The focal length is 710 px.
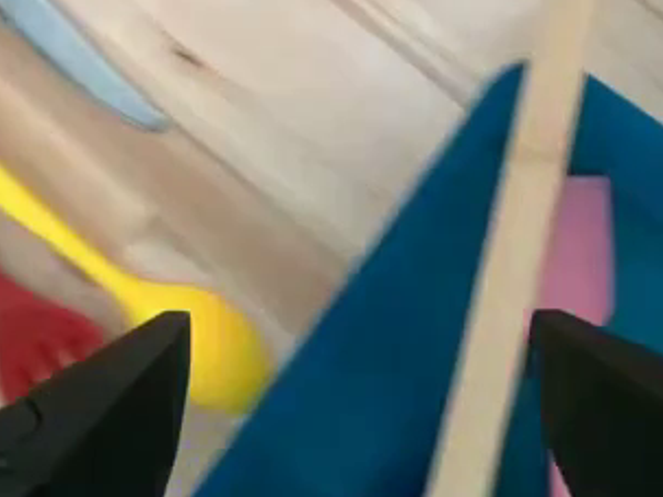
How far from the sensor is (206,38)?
0.284m

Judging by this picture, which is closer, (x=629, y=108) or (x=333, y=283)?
(x=629, y=108)

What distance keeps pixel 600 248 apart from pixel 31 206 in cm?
22.7

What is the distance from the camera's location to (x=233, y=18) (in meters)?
0.282

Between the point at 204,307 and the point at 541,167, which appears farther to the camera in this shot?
the point at 204,307

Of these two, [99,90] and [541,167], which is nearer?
[541,167]

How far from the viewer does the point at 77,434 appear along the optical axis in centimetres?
6.5

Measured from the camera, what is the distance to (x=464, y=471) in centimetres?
24.4

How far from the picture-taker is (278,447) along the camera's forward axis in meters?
0.288

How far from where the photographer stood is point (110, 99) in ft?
0.949

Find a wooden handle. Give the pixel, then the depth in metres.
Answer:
[526,193], 0.212 metres

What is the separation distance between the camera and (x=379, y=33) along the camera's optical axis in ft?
0.905

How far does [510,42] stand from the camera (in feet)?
0.887

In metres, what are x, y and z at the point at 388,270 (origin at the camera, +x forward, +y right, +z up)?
(0.275, 0.022, -0.008)

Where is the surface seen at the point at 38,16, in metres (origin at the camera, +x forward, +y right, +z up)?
(0.289, -0.125, 0.099)

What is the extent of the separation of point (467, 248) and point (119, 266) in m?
0.142

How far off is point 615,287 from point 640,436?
0.666 ft

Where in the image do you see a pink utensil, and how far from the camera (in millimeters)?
[585, 266], 268 millimeters

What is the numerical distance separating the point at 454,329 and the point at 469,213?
1.78 inches
